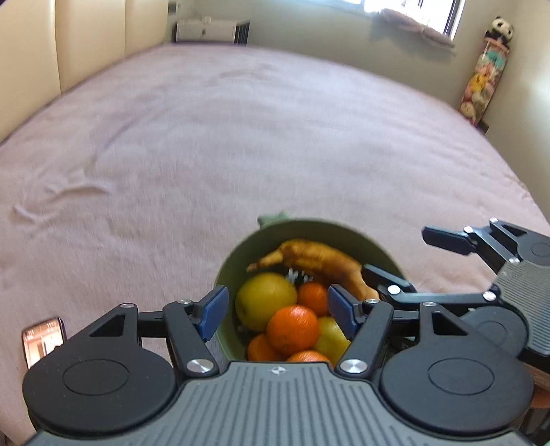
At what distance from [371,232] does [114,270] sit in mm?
379

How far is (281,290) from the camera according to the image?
0.254 metres

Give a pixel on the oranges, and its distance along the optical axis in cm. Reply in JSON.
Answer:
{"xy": [292, 330], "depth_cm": 20.9}

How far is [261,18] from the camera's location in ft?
5.493

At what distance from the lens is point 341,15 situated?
5.234ft

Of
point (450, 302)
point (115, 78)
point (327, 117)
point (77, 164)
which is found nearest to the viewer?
point (450, 302)

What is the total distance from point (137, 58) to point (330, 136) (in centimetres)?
110.3

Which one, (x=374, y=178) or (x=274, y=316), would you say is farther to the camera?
(x=374, y=178)

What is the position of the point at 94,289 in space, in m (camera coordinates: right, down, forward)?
(-0.224, 0.081, 0.261)

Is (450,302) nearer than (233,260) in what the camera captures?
Yes

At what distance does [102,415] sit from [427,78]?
266.9cm

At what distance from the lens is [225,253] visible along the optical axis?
33.1 cm

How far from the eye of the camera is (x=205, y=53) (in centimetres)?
109.7

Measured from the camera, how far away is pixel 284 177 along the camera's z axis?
18.13 inches

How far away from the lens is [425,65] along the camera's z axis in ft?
5.731

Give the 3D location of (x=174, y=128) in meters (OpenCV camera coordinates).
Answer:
(-0.226, -0.212, 0.531)

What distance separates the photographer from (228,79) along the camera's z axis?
0.811 metres

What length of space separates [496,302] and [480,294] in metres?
0.012
